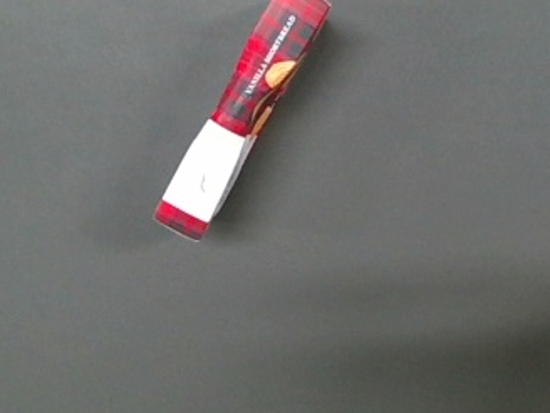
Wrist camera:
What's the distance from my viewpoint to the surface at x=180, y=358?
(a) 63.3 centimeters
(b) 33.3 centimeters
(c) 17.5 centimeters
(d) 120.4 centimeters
(a)
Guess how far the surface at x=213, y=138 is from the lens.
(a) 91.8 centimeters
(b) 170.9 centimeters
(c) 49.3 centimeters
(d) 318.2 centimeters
(c)
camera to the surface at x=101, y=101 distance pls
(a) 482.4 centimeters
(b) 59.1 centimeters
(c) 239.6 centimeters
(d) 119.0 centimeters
(b)
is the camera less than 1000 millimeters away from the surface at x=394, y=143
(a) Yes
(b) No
(a)
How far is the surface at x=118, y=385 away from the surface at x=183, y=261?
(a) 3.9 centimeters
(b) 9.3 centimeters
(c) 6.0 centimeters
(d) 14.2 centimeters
(d)
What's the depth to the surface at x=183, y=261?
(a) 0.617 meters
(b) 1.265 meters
(a)
